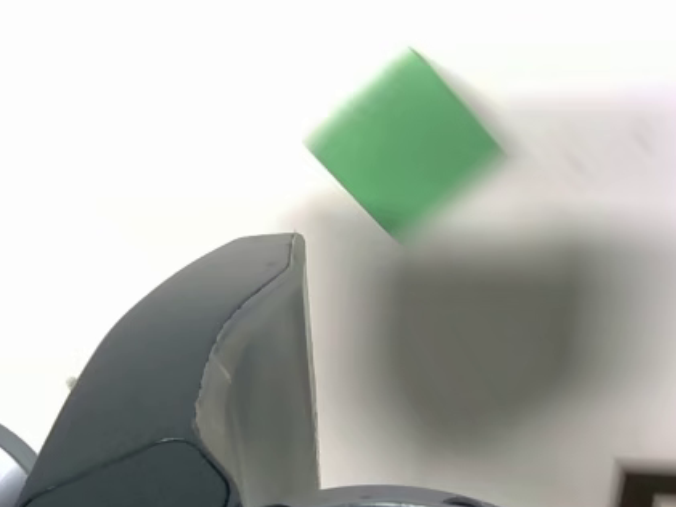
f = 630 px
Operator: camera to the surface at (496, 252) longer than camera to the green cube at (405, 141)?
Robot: Yep.
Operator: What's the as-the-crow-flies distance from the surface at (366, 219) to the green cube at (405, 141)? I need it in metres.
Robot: 0.054 m.
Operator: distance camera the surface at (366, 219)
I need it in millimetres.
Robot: 231 mm.
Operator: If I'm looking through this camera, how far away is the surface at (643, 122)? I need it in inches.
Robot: 8.4 in.
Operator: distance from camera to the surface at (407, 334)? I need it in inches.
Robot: 9.7 in.
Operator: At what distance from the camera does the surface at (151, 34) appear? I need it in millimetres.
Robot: 216 mm.
